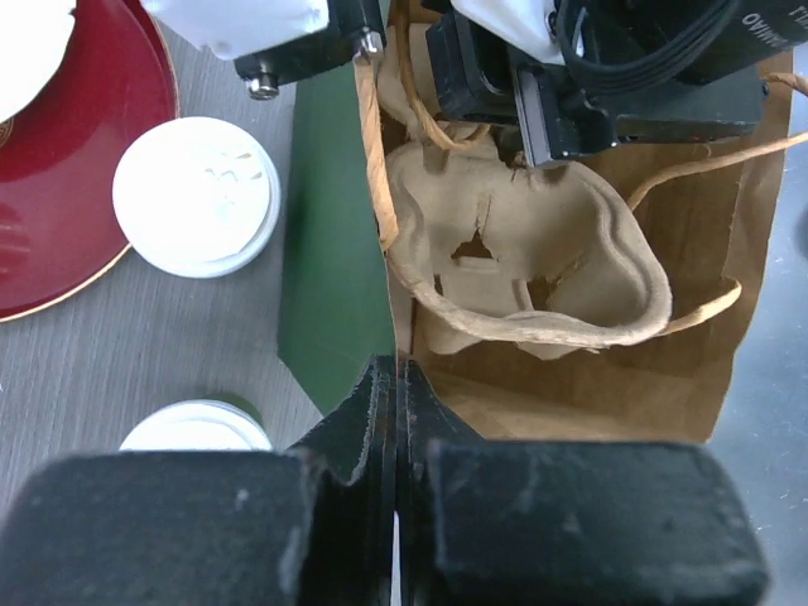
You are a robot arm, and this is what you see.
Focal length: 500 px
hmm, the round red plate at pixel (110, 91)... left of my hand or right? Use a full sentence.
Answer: Compared with the jaws, the round red plate is off to the left.
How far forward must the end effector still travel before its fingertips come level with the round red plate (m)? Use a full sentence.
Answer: Counting only the direction the gripper points, the round red plate is ahead of the jaw tips by 0.273 meters.
